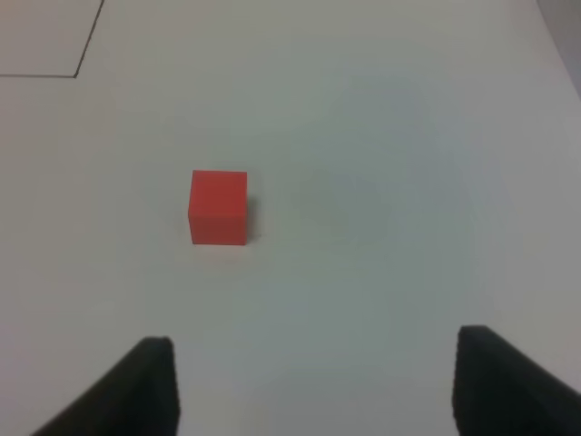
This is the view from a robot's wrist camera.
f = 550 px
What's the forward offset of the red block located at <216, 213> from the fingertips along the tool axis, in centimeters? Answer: approximately 25.8 cm
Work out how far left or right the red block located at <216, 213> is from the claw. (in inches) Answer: left: 1.9 in
